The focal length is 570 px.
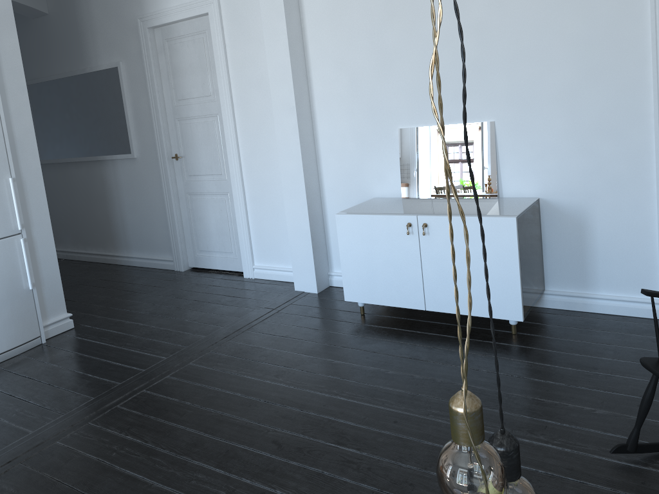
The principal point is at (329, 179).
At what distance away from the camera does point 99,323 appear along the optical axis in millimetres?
4358

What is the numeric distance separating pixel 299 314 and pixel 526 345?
1583mm

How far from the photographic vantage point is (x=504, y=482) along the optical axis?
23.5 inches

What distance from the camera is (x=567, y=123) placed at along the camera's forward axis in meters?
3.45

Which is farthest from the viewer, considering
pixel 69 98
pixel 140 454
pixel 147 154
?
pixel 69 98

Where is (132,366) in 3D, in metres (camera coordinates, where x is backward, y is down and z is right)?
(-3.50, 1.16, -1.22)

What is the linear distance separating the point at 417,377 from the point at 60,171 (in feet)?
16.8

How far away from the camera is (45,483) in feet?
7.96

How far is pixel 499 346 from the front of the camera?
323 cm

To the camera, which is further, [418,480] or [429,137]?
[429,137]

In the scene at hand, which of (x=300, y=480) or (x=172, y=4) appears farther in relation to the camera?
(x=172, y=4)

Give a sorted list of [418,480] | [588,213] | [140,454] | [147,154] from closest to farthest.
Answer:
[418,480] → [140,454] → [588,213] → [147,154]

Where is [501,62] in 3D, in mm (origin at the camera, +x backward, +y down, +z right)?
(-3603, -743, 1094)

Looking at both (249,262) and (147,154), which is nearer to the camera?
(249,262)

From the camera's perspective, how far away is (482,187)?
376 centimetres

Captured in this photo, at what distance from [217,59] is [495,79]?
2398mm

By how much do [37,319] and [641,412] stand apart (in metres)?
3.77

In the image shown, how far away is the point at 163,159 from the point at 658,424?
14.6 ft

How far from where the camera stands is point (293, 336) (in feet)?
12.1

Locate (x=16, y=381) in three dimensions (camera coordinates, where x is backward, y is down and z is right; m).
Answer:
(-3.48, 1.24, -1.92)

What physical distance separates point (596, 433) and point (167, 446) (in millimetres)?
1878

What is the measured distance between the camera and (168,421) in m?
2.82

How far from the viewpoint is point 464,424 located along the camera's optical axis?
0.59 metres
